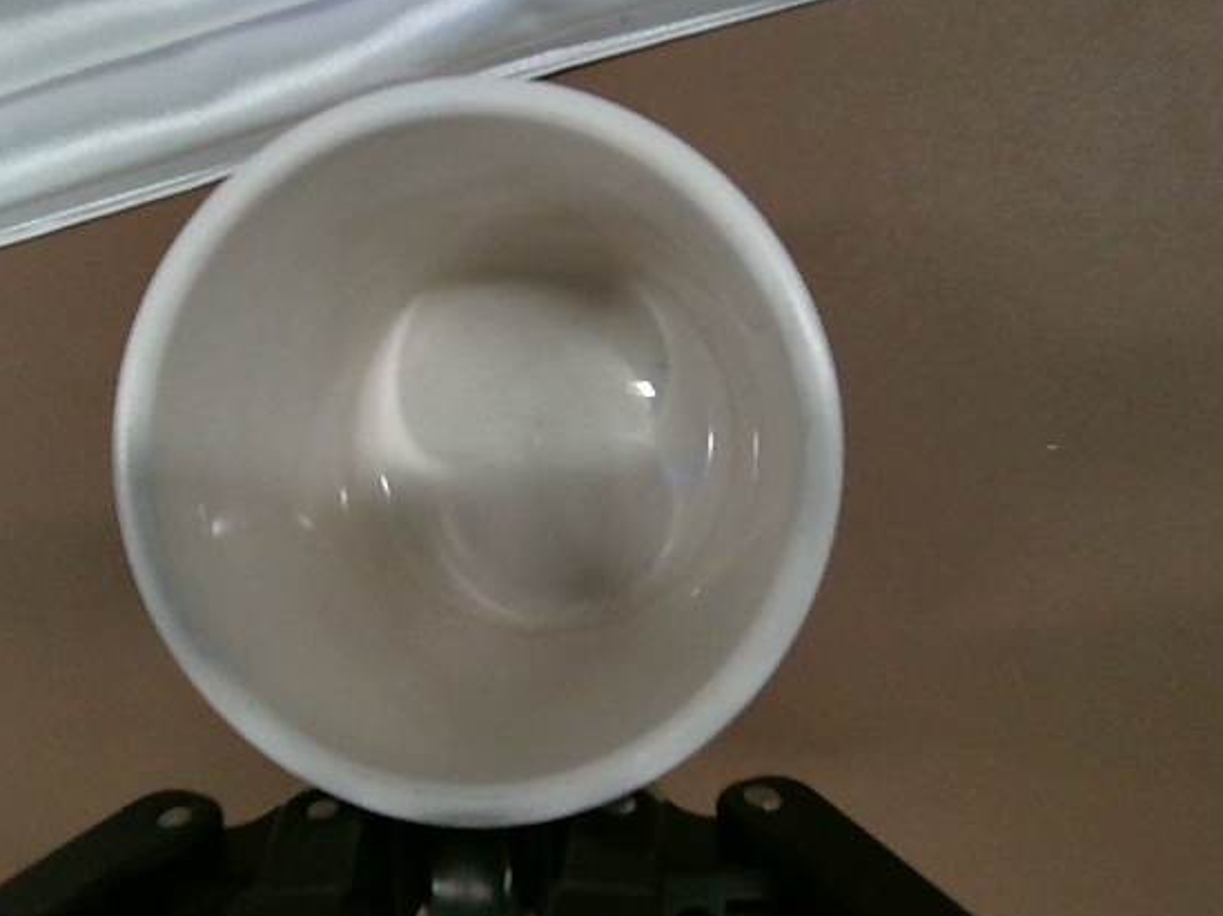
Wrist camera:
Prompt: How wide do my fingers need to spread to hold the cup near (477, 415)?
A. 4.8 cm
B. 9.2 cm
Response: B

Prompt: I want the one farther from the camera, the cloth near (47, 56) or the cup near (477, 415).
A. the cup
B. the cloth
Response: B

